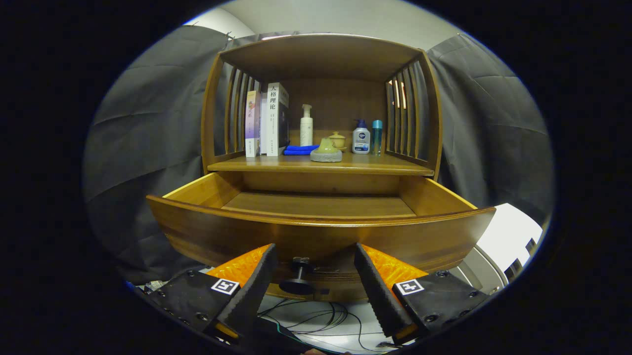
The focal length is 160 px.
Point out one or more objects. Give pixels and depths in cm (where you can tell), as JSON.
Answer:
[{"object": "knob", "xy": [299, 276]}, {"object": "pump bottle", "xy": [306, 125], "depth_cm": 52.2}, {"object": "blue cloth", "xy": [298, 148], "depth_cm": 48.7}, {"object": "cabinet", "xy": [321, 98], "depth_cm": 58.5}, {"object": "shelf", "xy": [321, 165], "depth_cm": 32.7}, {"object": "small pot", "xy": [338, 140], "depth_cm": 54.0}]

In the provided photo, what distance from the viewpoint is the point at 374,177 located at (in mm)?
443

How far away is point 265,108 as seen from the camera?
0.437 metres

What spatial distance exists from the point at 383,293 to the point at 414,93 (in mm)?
510

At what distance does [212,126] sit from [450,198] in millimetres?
541

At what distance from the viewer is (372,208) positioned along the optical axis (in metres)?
0.373

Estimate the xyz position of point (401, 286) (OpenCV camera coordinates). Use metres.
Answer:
(0.047, 0.068, 0.060)

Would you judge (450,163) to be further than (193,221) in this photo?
Yes

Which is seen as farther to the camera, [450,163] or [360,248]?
[450,163]

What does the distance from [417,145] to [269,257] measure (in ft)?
1.464

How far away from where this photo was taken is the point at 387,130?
58.9cm

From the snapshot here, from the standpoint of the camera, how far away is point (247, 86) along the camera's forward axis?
1.485 ft

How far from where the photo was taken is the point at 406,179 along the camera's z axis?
1.285ft

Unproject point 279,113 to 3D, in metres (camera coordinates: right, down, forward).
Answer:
(-0.111, -0.222, 0.444)

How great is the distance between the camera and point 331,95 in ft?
1.900

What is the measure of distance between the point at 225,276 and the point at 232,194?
1.230 ft

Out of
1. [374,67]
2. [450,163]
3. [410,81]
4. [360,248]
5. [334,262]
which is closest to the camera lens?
[360,248]

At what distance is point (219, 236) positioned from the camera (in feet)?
0.492
